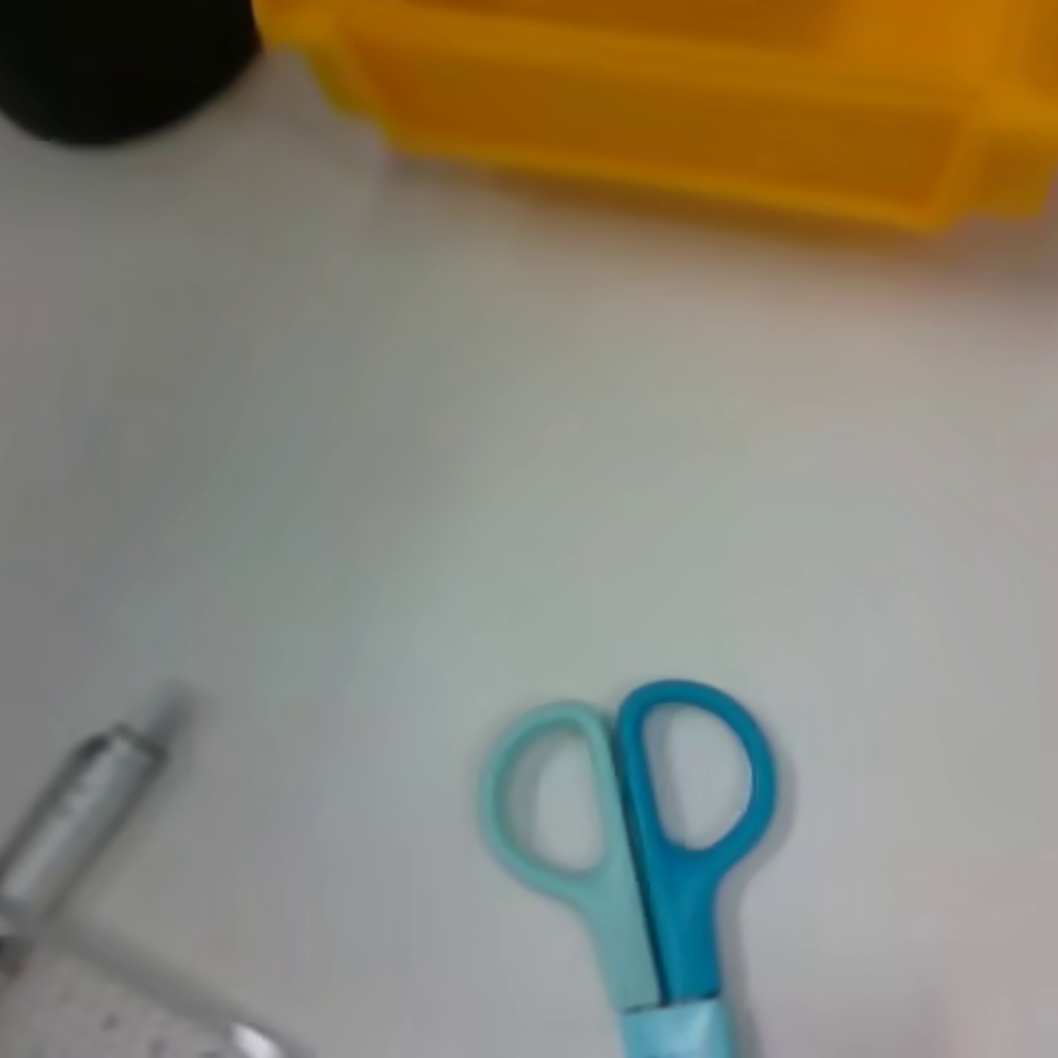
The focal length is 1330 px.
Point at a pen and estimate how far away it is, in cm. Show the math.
Location: (109, 772)
Endpoints: (1, 853), (65, 899)
Size in pixels = sqrt((65 - 1)**2 + (899 - 853)**2) = 79 px
Actual size ~ 1.5 cm
Distance = focal length * actual size / size in pixels = 1330 * 1.5 / 79 = 25.3 cm
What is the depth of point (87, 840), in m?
0.253
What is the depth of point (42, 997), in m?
0.246
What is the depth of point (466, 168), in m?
0.291
